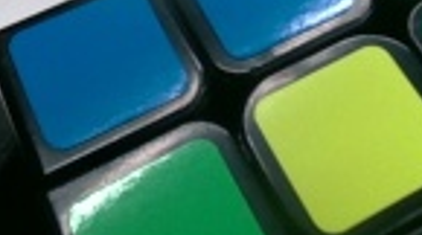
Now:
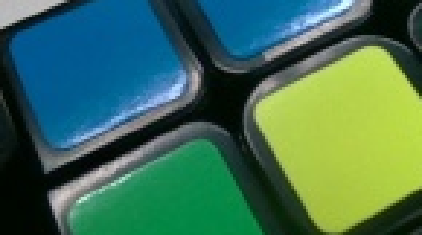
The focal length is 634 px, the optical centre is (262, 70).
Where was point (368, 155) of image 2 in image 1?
moved
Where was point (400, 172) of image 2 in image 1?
moved
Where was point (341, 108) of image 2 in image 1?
moved
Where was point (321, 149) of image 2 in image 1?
moved
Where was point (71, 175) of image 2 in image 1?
on the gripper
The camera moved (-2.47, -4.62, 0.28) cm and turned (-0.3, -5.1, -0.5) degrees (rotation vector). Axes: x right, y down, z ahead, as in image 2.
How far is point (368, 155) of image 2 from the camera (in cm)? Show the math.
Match in image 1: it moved, so can't triangulate
Estimated depth ≈ 5.7 cm
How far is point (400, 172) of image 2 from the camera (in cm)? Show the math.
Match in image 1: it moved, so can't triangulate
Estimated depth ≈ 5.6 cm
